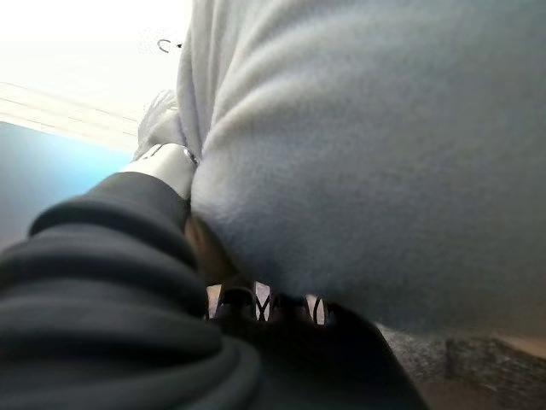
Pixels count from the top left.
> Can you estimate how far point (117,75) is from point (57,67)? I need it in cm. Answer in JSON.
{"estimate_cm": 25.9}
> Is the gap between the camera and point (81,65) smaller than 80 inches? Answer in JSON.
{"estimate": true}
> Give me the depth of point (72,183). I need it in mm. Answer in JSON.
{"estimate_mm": 674}
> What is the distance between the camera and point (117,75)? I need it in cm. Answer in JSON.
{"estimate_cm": 141.2}
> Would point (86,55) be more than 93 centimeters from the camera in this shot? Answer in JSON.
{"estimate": true}
